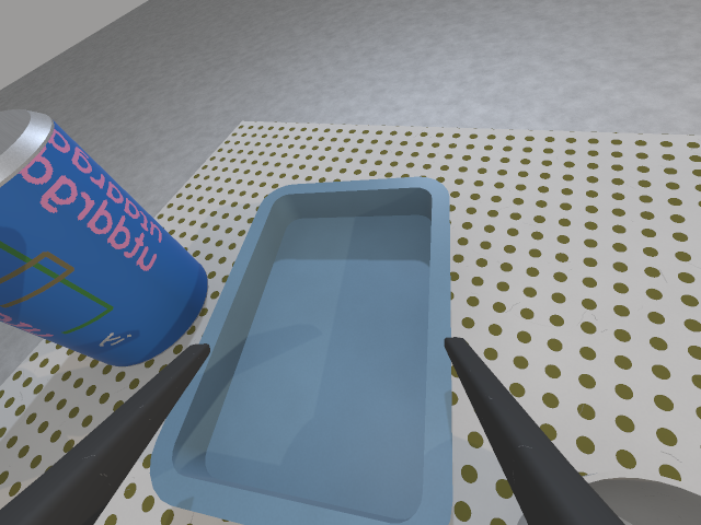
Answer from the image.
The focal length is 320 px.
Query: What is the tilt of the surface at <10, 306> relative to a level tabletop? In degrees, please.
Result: 90
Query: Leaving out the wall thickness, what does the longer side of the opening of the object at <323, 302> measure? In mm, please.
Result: 139
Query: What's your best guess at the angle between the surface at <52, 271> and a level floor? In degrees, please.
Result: 90
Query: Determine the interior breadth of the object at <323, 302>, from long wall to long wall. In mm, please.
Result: 89
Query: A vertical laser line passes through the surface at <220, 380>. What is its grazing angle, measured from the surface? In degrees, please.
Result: 0
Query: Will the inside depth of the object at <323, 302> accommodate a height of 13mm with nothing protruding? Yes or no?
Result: yes
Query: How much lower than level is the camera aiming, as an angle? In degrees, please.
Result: 52
